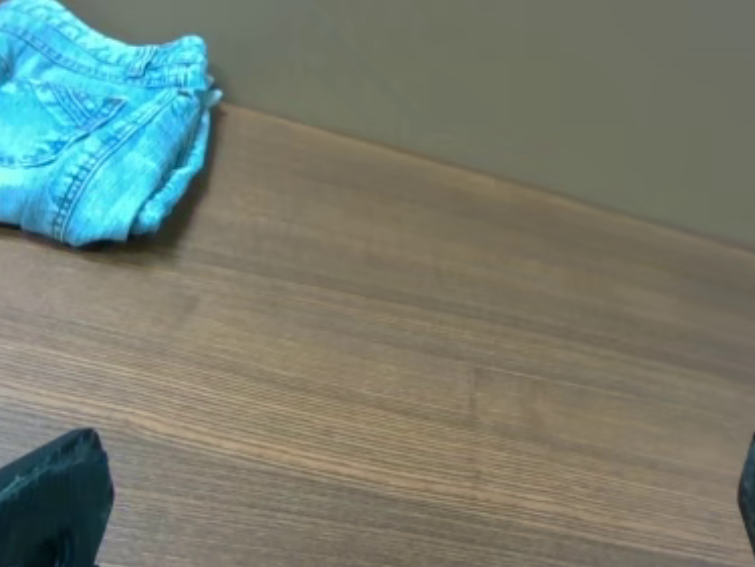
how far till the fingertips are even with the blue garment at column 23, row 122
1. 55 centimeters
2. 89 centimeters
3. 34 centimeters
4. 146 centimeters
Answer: 3. 34 centimeters
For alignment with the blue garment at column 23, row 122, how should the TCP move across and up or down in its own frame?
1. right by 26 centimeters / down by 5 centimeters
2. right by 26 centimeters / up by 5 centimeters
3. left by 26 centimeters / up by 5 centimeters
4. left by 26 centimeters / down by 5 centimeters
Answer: 4. left by 26 centimeters / down by 5 centimeters
